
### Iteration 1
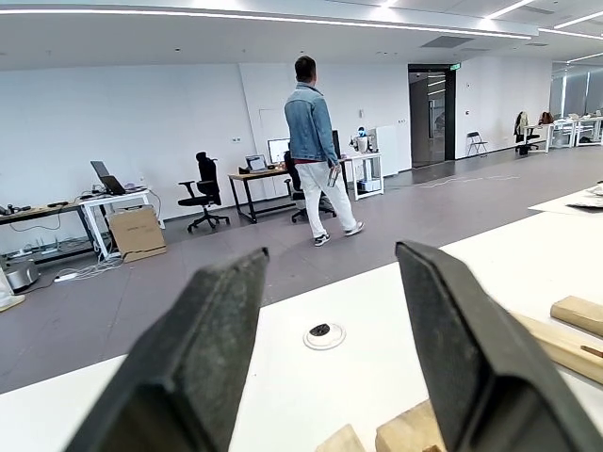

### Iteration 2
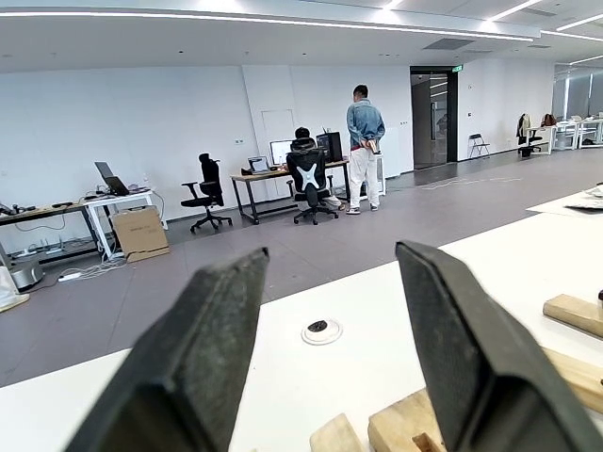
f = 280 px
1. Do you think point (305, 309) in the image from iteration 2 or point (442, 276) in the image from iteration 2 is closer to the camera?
Looks like point (442, 276) in the image from iteration 2.

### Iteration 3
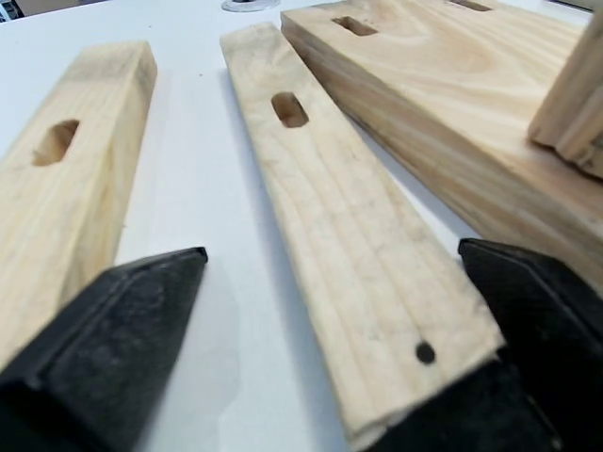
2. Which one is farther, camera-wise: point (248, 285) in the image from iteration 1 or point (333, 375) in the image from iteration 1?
Point (333, 375) in the image from iteration 1 is the farther one.
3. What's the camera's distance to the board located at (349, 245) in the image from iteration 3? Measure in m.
Its depth is about 0.072 m.

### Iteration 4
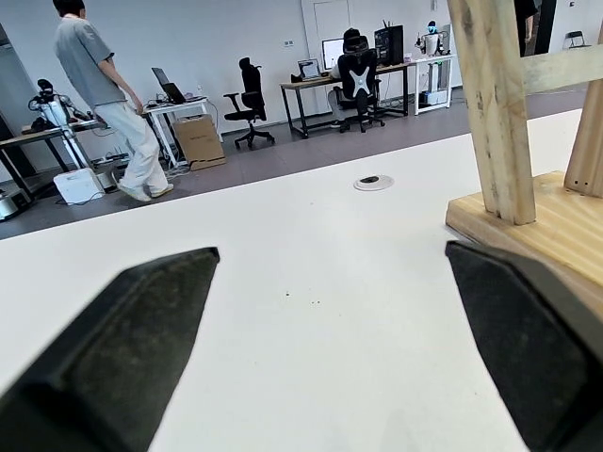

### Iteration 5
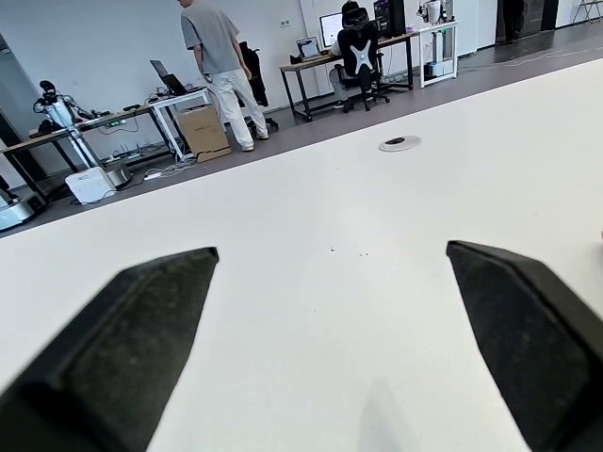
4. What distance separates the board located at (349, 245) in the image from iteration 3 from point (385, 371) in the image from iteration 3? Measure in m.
0.030 m
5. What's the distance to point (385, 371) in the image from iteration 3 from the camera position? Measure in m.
0.054 m from the camera.
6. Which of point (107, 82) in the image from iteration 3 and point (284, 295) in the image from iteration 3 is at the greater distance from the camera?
Point (107, 82) in the image from iteration 3, I'd say.
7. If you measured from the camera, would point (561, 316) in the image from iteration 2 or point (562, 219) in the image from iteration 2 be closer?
It's point (561, 316) in the image from iteration 2.
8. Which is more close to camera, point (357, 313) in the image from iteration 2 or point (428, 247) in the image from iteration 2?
Point (428, 247) in the image from iteration 2 is nearer.
